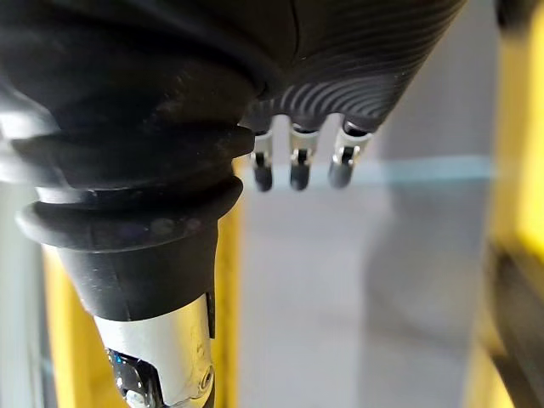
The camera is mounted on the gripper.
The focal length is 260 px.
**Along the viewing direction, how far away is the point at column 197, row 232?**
About 61 millimetres.

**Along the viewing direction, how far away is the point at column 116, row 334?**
About 78 millimetres.

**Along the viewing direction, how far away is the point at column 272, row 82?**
About 61 millimetres.

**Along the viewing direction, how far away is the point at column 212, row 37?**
About 42 millimetres.

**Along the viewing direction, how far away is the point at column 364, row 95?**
About 79 millimetres.

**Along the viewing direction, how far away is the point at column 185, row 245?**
About 63 millimetres.

